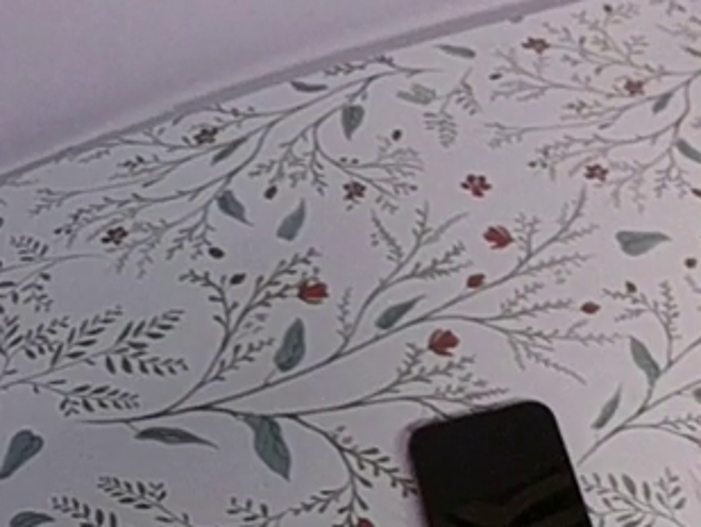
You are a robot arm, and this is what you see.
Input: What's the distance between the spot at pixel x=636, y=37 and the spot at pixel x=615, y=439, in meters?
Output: approx. 0.314 meters
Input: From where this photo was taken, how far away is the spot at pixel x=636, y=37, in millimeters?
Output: approx. 524 millimeters
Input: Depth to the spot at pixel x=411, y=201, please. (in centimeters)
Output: approx. 44.0 centimeters
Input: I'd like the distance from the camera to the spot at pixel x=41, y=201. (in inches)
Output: approx. 18.3 inches
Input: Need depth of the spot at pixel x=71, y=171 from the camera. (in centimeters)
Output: approx. 48.0 centimeters
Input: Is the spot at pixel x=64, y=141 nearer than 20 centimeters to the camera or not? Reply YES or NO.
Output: NO
